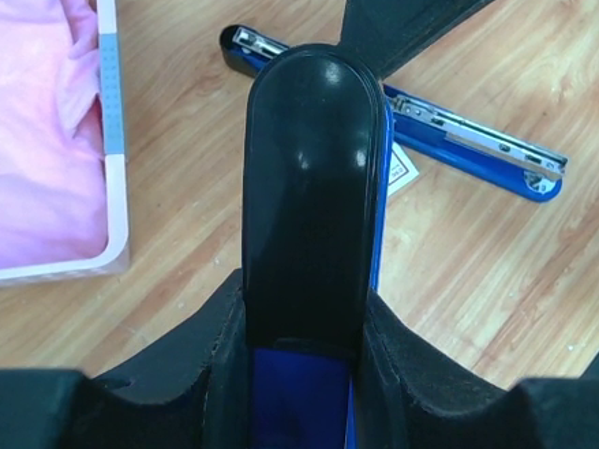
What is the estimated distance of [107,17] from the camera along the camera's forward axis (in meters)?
0.330

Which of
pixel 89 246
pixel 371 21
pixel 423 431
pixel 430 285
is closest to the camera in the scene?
pixel 423 431

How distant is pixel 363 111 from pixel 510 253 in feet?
1.153

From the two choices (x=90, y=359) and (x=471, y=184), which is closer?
(x=90, y=359)

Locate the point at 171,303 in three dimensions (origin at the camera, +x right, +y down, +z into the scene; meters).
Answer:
(-0.090, 0.056, 0.376)

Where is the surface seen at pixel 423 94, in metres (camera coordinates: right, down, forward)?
(0.102, -0.107, 0.436)

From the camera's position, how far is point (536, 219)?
16.63 inches

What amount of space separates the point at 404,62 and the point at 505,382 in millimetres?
315

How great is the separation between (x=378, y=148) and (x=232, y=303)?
0.046 m

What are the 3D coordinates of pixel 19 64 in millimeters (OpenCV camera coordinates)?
(-181, -103, 344)

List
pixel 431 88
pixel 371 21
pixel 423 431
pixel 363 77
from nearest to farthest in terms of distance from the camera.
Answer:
pixel 423 431, pixel 363 77, pixel 371 21, pixel 431 88

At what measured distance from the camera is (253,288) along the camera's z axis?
0.369 feet

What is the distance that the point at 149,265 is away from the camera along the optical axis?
0.381 m

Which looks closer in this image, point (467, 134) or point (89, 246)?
point (89, 246)

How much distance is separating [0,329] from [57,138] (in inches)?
5.33

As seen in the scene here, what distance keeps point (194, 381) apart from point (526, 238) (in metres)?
0.394

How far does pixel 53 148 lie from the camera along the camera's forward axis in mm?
345

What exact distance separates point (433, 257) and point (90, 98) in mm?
263

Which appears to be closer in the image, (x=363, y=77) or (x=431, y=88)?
(x=363, y=77)

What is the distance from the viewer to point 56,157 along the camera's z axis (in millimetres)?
345

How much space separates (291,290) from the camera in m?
0.111

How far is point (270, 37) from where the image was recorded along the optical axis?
0.432 meters

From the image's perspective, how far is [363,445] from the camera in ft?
0.349
